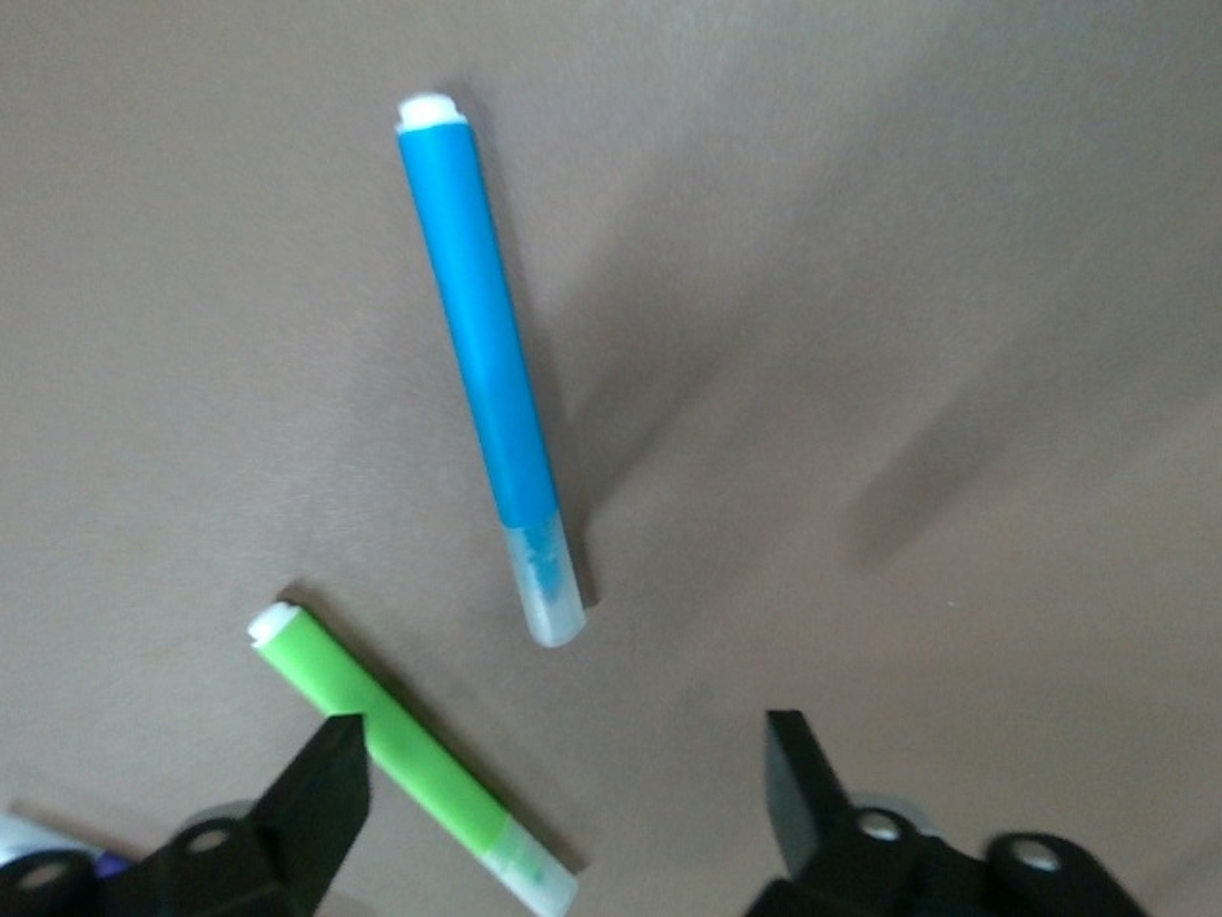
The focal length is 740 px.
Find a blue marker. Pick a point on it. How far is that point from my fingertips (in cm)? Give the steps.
Where the fingertips would meet: pixel (566, 730), depth ≈ 16.4 cm
Blue marker: pixel (434, 132), depth ≈ 14.9 cm
Forward = object depth - fingertip depth = 14.9 - 16.4 = -1.5 cm
Right of the fingertips ≈ -2.6 cm
Down from the fingertips ≈ -12.6 cm
Distance = √(forward² + right² + down²) = √((-1.5)² + (-2.6)² + (-12.6)²) = 13.0 cm
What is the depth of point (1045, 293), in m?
0.167
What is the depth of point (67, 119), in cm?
16.9
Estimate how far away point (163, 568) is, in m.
0.210
